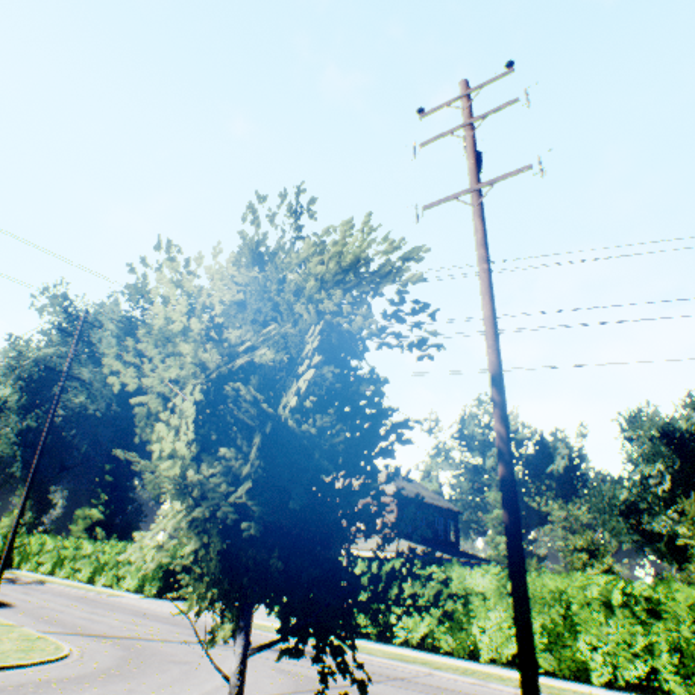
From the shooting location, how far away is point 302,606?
530 centimetres

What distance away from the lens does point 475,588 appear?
802 inches

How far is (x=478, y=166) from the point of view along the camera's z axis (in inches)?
365

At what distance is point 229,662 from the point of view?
589 inches

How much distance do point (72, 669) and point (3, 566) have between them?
24.0ft

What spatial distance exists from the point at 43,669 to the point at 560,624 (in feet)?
53.5

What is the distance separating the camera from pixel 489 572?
66.5ft

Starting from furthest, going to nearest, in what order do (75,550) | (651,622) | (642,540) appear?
(642,540), (75,550), (651,622)

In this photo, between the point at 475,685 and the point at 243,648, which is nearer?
the point at 243,648

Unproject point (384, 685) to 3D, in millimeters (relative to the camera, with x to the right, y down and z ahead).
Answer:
(905, 9225, 14469)

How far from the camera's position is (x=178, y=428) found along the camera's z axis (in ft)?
16.1

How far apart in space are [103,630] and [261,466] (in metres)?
18.2

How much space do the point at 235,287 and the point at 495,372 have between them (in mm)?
4077

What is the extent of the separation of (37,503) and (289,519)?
261ft

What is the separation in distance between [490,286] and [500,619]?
15828 millimetres

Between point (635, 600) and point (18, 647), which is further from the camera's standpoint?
point (635, 600)

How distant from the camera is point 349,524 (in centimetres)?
627

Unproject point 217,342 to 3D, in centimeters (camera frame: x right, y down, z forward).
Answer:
(-131, -6, 475)

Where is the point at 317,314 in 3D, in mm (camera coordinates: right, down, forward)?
(-350, -371, 5300)

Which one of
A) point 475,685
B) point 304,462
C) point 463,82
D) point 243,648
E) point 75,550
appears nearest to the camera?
point 304,462

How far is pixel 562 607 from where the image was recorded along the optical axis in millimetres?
18694

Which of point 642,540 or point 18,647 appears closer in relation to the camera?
point 18,647

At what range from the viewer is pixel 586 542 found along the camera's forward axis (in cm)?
5474
